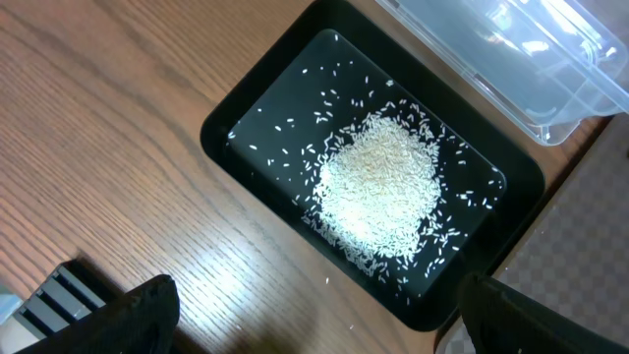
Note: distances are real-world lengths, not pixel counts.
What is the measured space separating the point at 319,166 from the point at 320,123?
0.141ft

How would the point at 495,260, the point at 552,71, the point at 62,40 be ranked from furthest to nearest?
the point at 62,40 > the point at 495,260 > the point at 552,71

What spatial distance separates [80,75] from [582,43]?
0.515 meters

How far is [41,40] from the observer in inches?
12.29

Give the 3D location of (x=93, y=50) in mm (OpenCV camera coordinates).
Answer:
(-222, -126, 313)

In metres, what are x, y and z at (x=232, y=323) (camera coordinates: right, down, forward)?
(-0.080, 0.138, 0.301)

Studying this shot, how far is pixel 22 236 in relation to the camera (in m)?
0.298

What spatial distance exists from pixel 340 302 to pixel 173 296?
237 mm

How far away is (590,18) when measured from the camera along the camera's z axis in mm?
336

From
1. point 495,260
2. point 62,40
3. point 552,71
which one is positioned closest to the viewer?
point 552,71

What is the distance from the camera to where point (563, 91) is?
269mm

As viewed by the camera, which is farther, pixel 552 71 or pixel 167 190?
pixel 167 190

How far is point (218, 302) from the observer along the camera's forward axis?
0.991 feet

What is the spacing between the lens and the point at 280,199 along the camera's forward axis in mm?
309

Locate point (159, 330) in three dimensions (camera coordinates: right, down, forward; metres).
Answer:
(-0.042, 0.041, 0.085)

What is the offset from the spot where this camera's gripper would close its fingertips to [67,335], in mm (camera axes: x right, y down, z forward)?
(-46, -4, -36)

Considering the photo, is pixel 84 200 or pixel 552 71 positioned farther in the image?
pixel 84 200

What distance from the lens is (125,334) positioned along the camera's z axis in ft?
0.231

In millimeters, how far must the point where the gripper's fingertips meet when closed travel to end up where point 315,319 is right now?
233

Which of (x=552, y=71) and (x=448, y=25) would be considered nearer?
(x=552, y=71)

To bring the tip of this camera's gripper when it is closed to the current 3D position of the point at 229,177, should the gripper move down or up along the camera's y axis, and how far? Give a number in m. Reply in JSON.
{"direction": "up", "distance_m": 0.034}

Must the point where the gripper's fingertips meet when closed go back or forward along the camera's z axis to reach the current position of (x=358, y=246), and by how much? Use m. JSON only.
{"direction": "forward", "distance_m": 0.213}

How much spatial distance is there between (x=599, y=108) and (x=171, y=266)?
39.4cm

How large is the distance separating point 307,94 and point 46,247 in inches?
11.32

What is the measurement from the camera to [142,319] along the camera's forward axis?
3.01 inches

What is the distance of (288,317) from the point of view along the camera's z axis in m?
0.304

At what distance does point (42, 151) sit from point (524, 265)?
0.484 meters
